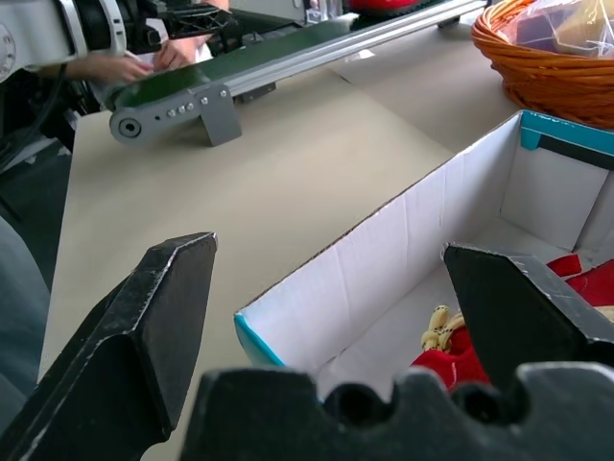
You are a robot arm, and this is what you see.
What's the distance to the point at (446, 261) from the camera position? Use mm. Roughly 104 millimetres from the viewpoint.
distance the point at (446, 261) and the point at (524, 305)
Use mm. 34 millimetres or so.
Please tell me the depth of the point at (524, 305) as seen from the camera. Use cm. About 7.1 centimetres.
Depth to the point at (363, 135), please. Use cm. The depth is 39.5 centimetres.
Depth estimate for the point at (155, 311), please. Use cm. I'd say 6.4 centimetres.
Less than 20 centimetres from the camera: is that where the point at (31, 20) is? No.
